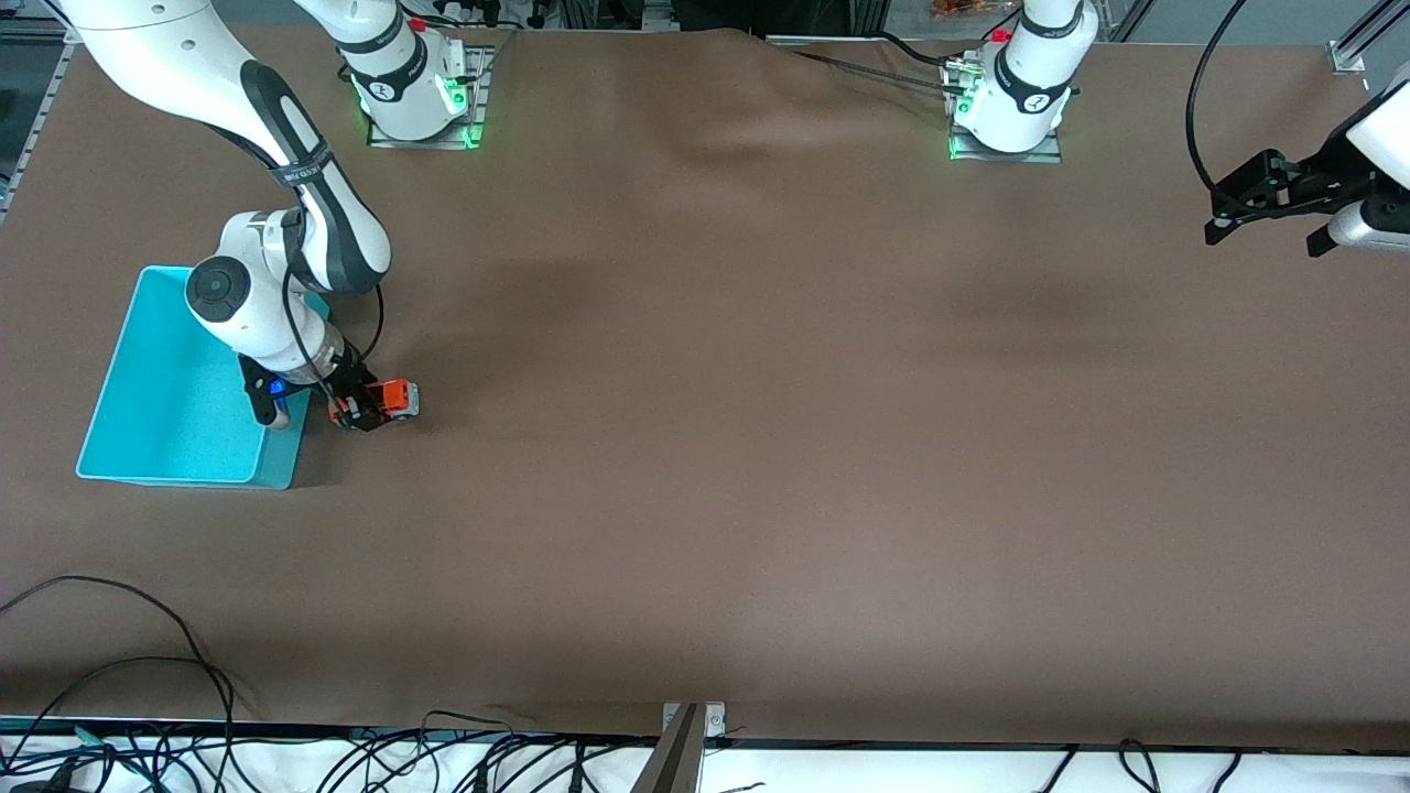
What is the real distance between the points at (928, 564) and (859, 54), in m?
0.912
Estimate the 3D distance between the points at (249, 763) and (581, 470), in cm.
57.1
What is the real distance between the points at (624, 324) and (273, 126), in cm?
54.6
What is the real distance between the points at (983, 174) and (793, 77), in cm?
36.8
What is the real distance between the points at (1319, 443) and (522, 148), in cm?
135.3
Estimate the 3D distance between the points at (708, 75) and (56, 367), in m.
1.164
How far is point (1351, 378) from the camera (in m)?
1.123
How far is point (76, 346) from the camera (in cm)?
114.0
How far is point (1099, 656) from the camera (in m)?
0.989
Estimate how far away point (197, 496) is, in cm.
105.6
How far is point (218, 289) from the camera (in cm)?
73.8
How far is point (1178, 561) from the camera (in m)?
1.027
